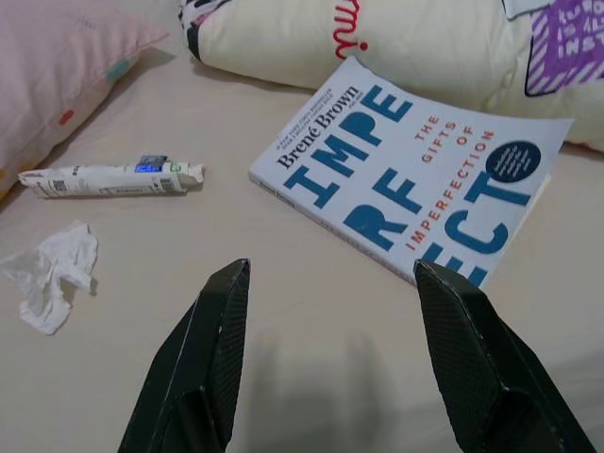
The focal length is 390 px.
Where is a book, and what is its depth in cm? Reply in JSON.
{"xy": [405, 169], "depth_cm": 30.0}
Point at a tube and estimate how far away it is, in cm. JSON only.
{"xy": [110, 178], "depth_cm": 31.3}
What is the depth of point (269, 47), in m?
0.361
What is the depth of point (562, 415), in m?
0.063
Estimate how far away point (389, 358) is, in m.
0.237
